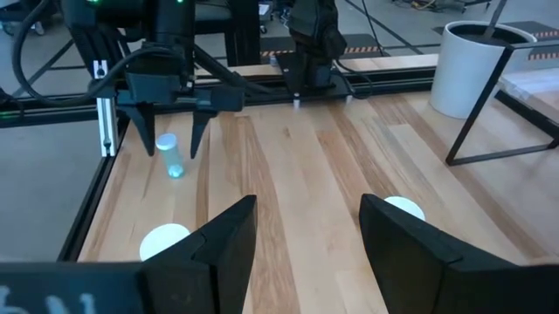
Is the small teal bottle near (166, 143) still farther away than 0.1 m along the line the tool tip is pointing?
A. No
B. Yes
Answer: B. Yes
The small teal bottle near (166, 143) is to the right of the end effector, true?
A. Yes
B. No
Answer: B. No
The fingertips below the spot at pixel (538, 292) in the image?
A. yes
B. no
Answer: B. no
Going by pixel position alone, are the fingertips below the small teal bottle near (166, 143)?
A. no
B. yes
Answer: B. yes
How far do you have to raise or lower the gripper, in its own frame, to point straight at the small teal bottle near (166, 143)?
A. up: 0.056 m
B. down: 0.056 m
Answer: B. down: 0.056 m
